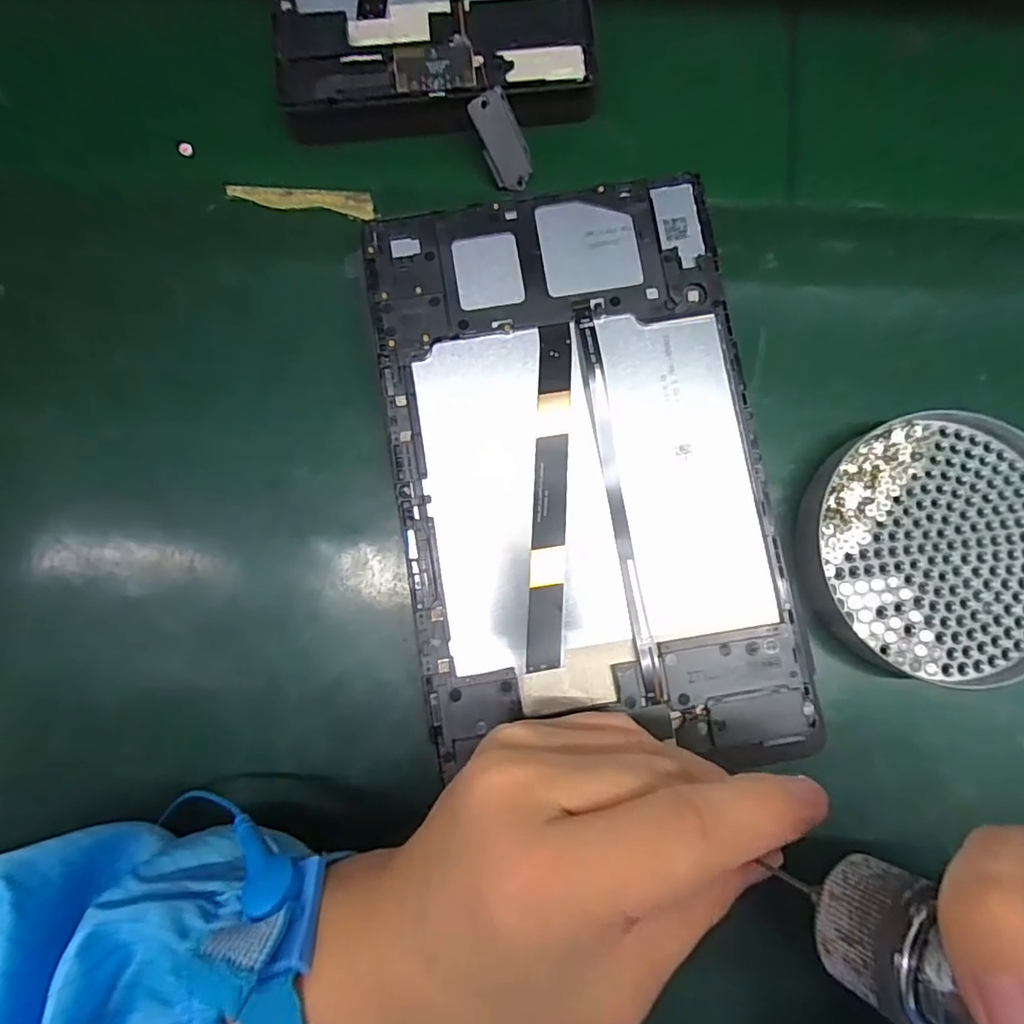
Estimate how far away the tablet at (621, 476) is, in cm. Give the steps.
Endpoints: (639, 180), (727, 768)
True size ≈ 24.3 cm
Size in the image = √((727 - 639)² + (768 - 180)²) = 595 px
Focal length ≈ 550 px
Depth = focal length × true size / size in the image = 550 × 24.3 / 595 = 22.5 cm
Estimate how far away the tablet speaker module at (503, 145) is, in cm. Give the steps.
Endpoints: (482, 93), (521, 190)
True size ≈ 5.0 cm
Size in the image = √((521 - 482)² + (190 - 93)²) = 105 px
Depth = focal length × true size / size in the image = 550 × 5.0 / 105 = 26.2 cm
